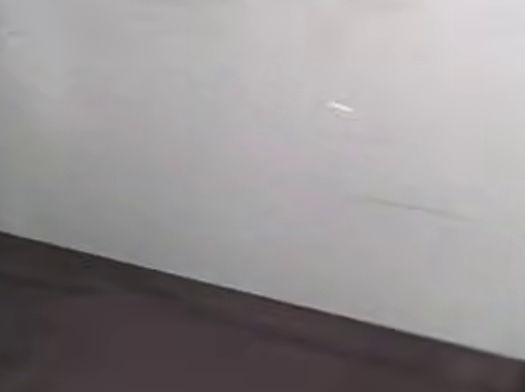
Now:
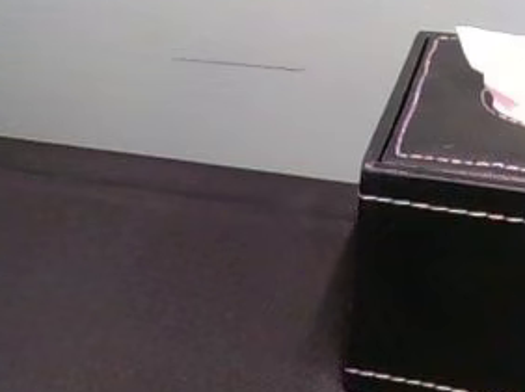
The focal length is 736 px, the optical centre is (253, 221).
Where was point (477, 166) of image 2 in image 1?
out of view
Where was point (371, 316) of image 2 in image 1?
out of view
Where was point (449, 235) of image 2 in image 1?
out of view
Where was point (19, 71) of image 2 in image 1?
[181, 189]
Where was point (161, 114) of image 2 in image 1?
[309, 239]
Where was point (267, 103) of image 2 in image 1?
[414, 239]
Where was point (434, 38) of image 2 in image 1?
out of view
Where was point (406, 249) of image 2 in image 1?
out of view
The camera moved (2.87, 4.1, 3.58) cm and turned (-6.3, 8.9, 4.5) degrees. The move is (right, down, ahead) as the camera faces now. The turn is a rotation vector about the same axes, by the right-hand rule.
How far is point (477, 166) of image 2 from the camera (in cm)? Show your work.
Same point in image 1: out of view, so can't triangulate
Estimated depth ~ 21.7 cm
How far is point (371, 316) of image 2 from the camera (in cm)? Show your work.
Same point in image 1: out of view, so can't triangulate
Estimated depth ~ 24.7 cm
